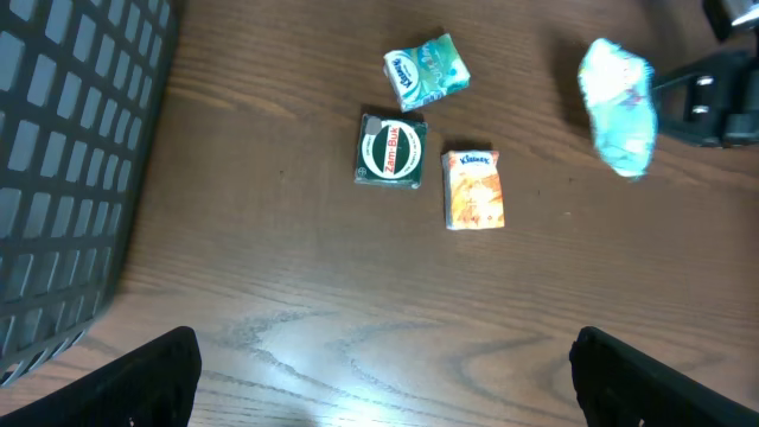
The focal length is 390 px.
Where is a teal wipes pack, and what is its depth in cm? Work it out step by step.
Position in the image: (614, 76)
Edge pixels: (613, 44), (623, 175)
Span in pixels = √((623 - 613)² + (175 - 44)²) = 131 px
Real span ≈ 10.5 cm
Depth = focal length × real span / span in pixels = 390 × 10.5 / 131 = 31.3 cm
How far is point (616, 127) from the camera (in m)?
0.31
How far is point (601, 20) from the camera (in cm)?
41.7
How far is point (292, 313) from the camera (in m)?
0.37
